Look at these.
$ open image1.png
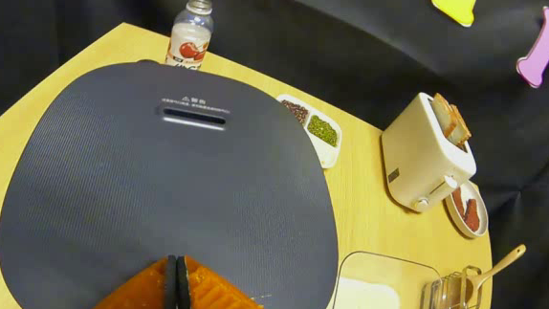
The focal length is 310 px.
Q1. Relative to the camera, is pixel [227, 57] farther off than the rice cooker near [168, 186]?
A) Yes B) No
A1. A

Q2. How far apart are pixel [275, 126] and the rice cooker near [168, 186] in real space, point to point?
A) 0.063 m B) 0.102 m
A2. B

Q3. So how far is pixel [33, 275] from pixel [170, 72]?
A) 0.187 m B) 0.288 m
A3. A

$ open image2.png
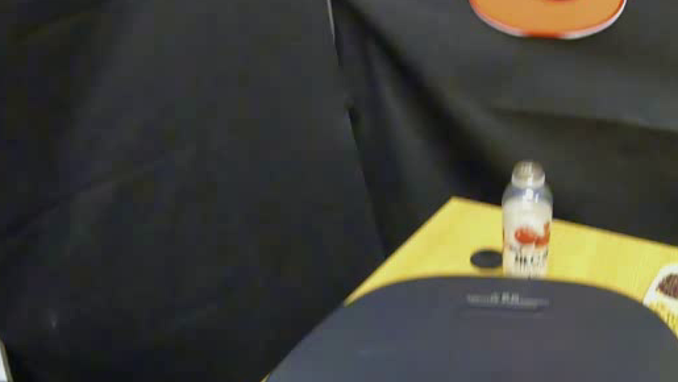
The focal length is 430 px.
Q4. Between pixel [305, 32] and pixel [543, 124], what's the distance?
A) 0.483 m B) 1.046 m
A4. A

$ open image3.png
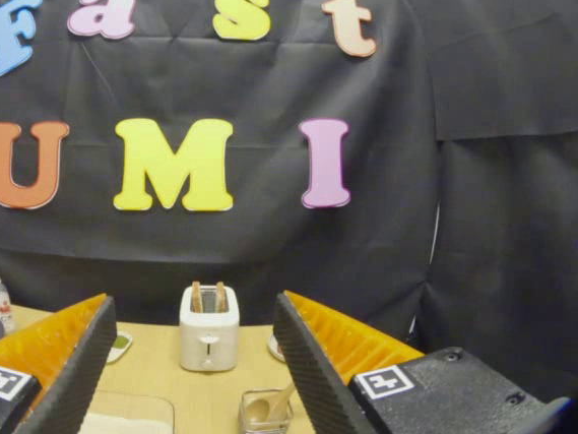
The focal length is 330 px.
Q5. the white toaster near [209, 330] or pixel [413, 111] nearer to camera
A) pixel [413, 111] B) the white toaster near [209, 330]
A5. B

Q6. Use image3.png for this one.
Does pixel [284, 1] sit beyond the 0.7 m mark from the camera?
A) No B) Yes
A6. B

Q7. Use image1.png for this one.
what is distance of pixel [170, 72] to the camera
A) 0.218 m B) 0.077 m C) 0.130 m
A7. A

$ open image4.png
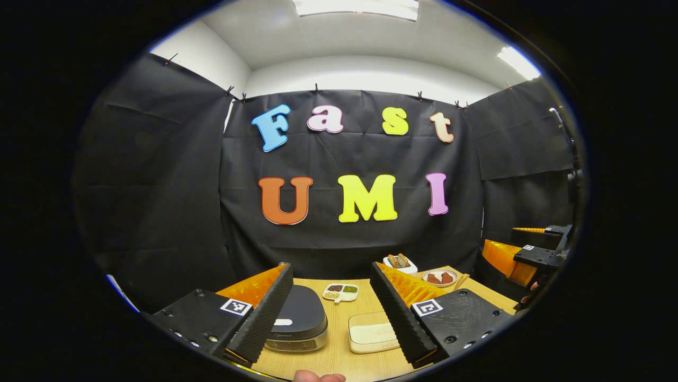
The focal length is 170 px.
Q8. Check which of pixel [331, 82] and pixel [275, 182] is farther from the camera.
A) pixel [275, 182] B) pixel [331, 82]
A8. B

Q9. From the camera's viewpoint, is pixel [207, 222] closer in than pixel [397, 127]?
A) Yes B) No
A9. A

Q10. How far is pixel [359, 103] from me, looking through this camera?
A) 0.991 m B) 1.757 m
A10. A

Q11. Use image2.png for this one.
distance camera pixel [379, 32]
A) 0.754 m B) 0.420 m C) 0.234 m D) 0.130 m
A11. A

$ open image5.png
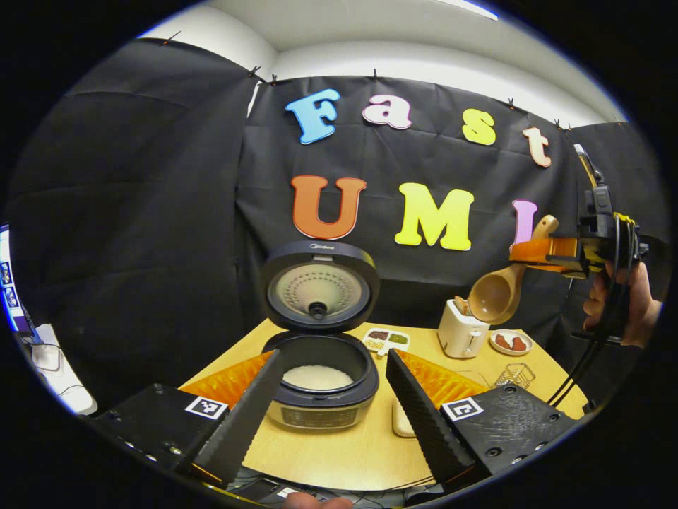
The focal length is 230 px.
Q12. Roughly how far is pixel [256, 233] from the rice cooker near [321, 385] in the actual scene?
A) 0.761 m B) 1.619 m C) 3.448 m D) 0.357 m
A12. A

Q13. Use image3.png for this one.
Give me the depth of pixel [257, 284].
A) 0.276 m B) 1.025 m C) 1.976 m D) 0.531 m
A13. B

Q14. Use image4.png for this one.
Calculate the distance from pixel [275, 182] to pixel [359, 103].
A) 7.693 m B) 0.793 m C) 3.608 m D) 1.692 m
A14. B

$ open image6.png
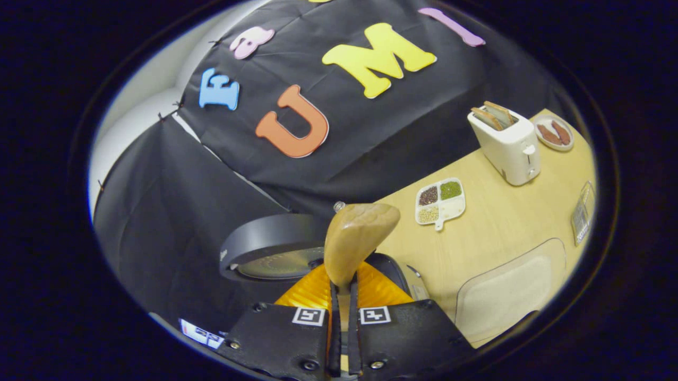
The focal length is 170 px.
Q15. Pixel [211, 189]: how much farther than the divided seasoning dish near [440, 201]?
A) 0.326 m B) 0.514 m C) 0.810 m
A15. A

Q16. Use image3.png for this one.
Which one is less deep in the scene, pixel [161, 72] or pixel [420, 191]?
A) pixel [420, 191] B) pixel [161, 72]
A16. B

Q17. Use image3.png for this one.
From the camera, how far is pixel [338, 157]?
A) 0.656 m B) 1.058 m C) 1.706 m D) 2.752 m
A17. B

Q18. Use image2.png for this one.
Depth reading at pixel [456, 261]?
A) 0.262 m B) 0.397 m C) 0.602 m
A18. C

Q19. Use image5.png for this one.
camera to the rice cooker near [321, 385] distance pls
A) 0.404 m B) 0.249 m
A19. A

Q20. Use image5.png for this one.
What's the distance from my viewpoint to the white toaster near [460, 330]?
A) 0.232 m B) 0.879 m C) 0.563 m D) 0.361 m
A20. C

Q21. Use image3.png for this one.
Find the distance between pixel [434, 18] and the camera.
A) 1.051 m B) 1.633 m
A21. A

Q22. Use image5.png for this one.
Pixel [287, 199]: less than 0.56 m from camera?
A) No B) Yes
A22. A

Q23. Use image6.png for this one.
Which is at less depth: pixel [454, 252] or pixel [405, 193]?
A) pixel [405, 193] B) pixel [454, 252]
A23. B

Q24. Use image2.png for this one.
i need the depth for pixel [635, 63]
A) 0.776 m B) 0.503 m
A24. B

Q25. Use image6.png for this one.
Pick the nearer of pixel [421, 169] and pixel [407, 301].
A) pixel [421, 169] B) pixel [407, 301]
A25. B

